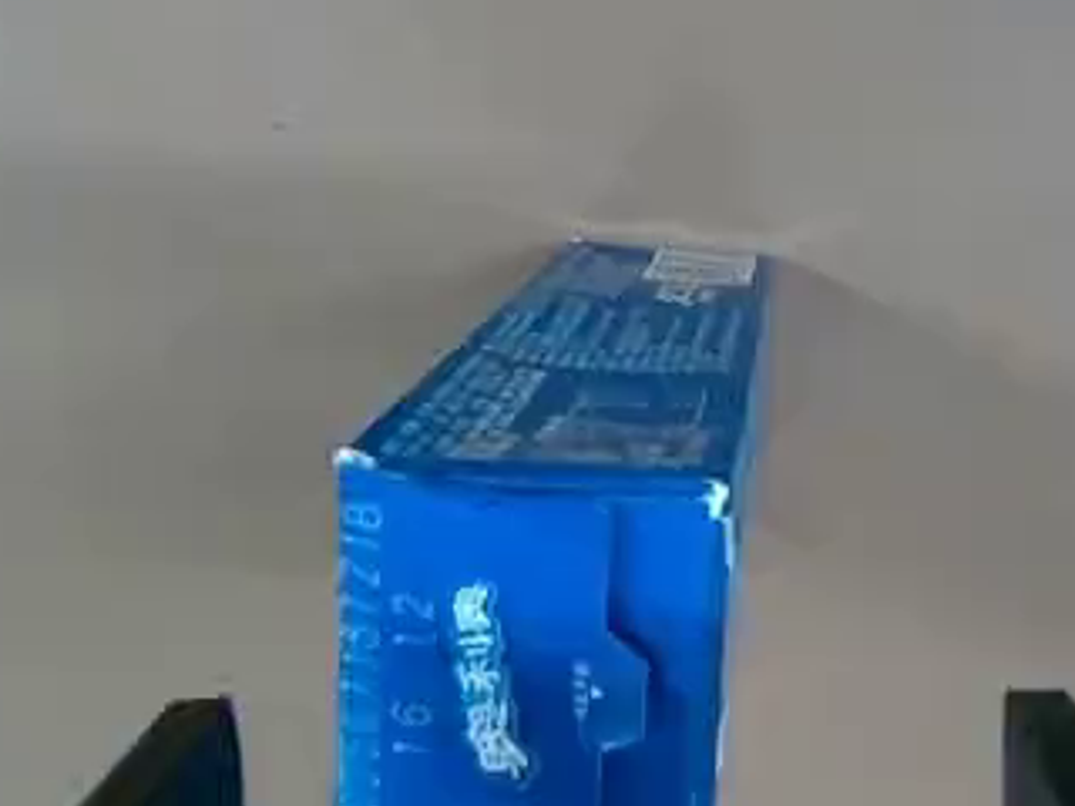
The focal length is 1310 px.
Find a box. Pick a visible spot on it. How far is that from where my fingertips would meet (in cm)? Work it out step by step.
Where the fingertips would meet: at (635, 703), depth ≈ 15.6 cm
Box: at (542, 502), depth ≈ 16.8 cm
Ahead = object depth − fingertip depth = 16.8 − 15.6 = 1.2 cm
Right of the fingertips ≈ -1.3 cm
Down from the fingertips ≈ -2.2 cm
Distance = √(ahead² + right² + down²) = √(1.2² + (-1.3)² + (-2.2)²) = 2.8 cm
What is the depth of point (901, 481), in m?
0.348
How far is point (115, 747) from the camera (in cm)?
37.2
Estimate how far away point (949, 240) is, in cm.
33.6
